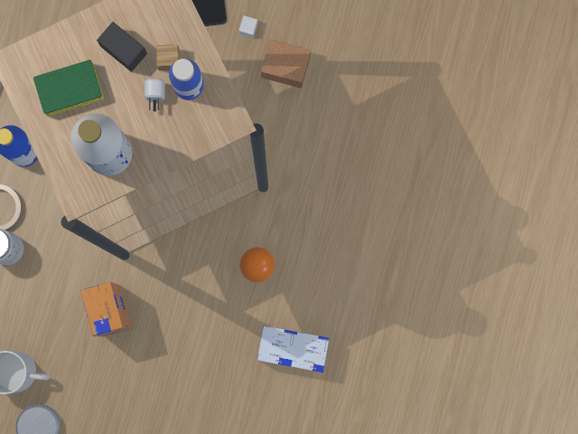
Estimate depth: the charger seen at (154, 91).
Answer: 1.90 m
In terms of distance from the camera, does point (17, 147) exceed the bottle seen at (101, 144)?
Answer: yep
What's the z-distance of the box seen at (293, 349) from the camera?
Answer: 2.50 m
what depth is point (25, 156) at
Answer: 2.53 m
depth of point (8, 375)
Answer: 2.57 m
